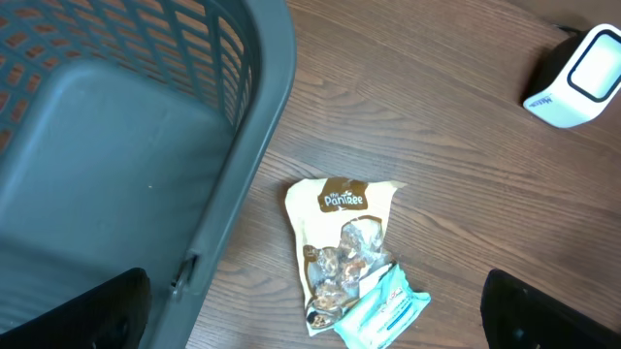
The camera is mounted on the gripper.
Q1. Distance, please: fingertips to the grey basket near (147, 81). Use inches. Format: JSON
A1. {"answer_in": 15.2}

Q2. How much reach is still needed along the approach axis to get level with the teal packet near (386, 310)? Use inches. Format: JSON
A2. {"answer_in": 8.7}

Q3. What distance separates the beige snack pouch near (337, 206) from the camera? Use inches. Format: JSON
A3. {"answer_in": 15.8}

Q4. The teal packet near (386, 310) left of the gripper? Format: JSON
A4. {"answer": false}

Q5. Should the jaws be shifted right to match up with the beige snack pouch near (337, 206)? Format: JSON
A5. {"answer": true}

